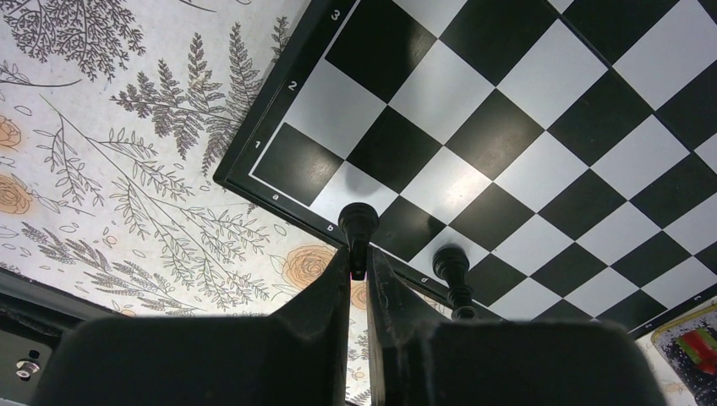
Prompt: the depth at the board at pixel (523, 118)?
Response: Approximately 0.156 metres.

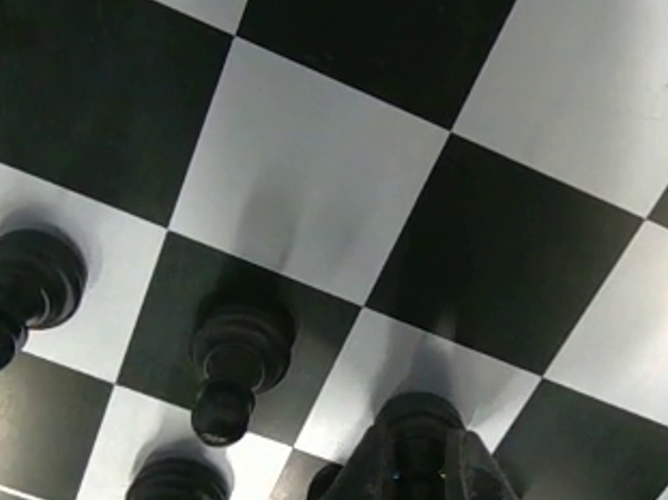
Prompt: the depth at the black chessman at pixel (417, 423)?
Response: Approximately 0.147 metres.

